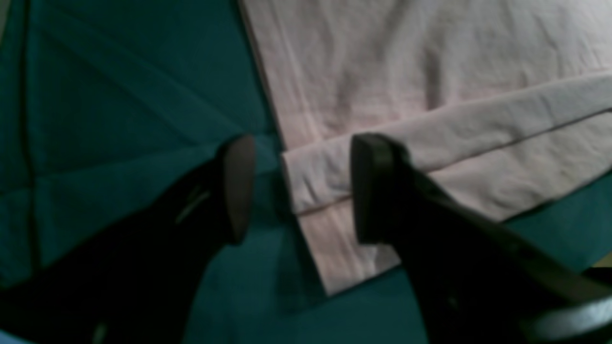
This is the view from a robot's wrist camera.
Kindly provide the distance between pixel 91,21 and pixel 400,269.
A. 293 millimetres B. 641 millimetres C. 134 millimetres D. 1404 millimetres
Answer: A
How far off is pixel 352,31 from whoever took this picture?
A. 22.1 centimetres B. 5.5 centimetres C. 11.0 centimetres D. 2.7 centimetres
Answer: A
